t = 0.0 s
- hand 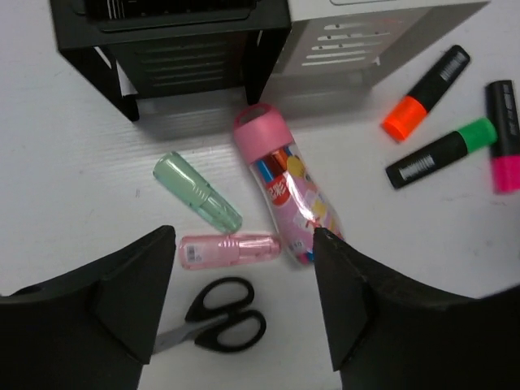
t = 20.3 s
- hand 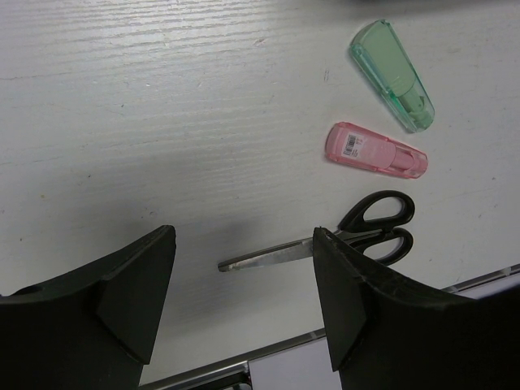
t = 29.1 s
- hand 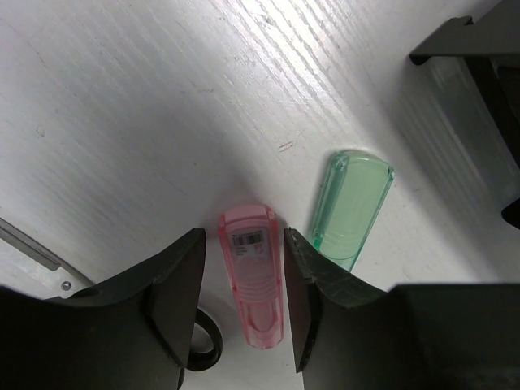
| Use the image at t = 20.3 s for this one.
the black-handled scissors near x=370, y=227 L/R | right |
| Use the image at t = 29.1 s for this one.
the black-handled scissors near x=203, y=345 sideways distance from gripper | left 23mm |
